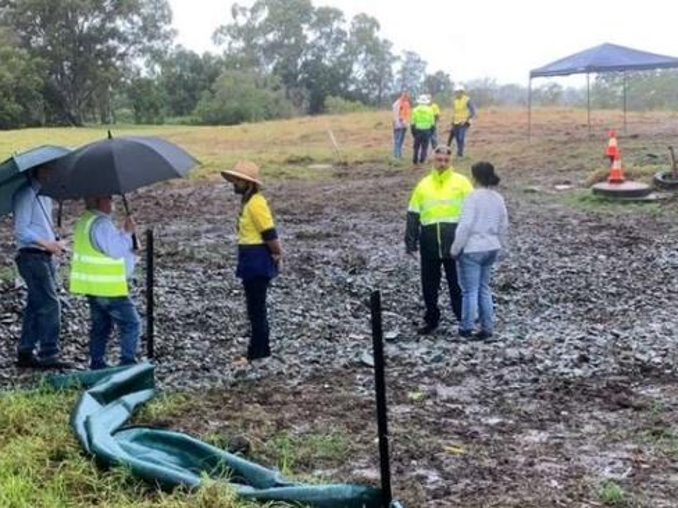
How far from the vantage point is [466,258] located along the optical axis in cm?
765

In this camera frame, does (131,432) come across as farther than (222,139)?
No

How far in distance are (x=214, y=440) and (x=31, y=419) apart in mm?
1112

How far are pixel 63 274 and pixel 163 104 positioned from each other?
5649 centimetres

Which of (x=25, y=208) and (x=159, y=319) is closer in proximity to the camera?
(x=25, y=208)

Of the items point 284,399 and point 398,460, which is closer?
point 398,460

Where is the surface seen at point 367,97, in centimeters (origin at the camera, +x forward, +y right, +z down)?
(7220, 217, -1191)

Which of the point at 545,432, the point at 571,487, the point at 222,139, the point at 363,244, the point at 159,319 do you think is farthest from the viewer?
the point at 222,139

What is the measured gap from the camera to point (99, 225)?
6.29m

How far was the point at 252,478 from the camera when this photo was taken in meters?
4.46

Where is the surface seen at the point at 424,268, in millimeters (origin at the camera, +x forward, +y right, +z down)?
(8066, 726, 124)

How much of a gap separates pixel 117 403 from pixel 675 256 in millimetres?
7644

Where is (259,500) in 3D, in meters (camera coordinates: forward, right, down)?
(4.22, -0.36, 1.10)

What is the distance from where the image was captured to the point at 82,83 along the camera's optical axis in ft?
212

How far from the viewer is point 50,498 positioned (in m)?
4.25

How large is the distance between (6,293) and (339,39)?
71.5 m

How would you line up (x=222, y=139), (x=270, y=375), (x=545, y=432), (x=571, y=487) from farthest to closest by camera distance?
(x=222, y=139), (x=270, y=375), (x=545, y=432), (x=571, y=487)

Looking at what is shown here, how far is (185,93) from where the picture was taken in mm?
67323

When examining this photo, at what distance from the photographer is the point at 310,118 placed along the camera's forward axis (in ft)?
141

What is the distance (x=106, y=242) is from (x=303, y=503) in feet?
9.25

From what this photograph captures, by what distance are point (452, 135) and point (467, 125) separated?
437mm

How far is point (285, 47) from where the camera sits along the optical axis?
257 feet

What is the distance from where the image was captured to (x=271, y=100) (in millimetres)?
60727
